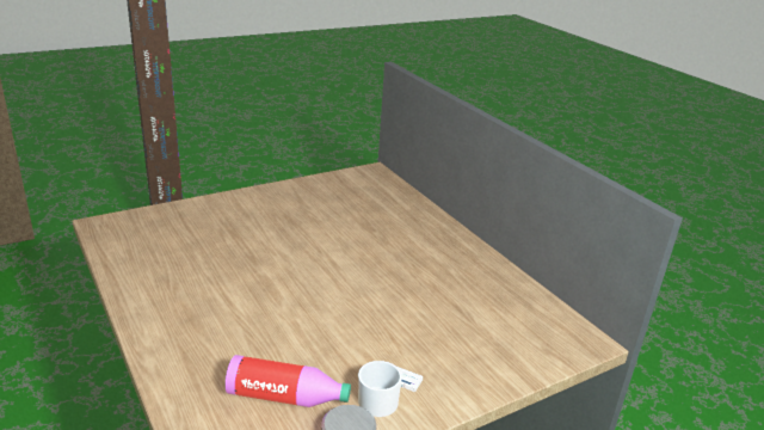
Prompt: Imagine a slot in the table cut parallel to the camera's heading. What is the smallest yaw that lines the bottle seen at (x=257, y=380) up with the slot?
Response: 83 deg

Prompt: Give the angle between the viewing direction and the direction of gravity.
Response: 61 deg

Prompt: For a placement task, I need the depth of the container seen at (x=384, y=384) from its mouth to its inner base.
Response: 5 centimetres

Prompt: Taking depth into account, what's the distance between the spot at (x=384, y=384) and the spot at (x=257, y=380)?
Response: 22 centimetres

